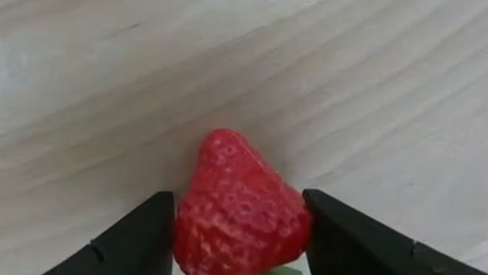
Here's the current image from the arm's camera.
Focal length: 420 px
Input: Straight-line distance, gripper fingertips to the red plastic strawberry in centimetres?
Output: 2.4 cm
